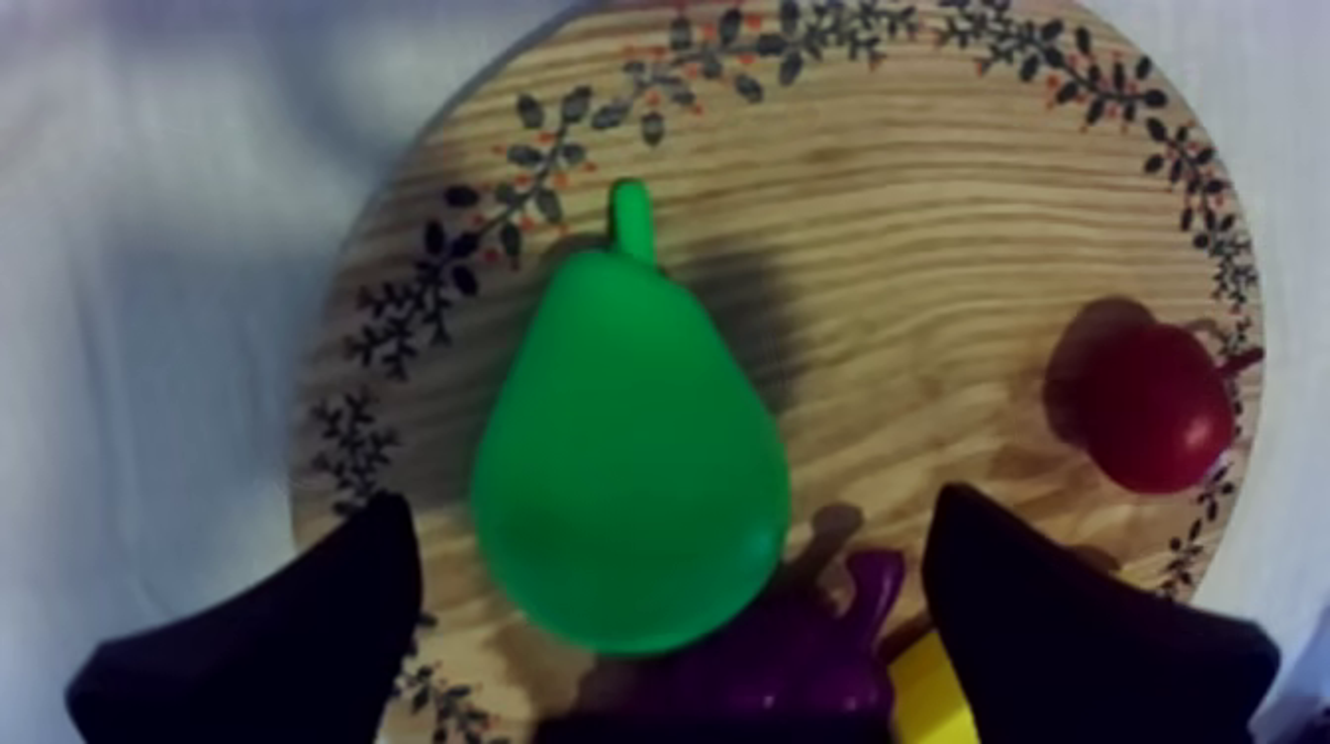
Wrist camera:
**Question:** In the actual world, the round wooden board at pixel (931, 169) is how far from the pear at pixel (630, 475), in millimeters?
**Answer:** around 112 millimeters

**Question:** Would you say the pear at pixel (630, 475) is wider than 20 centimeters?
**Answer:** no

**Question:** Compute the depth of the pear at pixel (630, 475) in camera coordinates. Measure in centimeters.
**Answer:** around 14.8 centimeters

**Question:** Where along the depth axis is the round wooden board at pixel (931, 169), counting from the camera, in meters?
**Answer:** around 0.186 meters

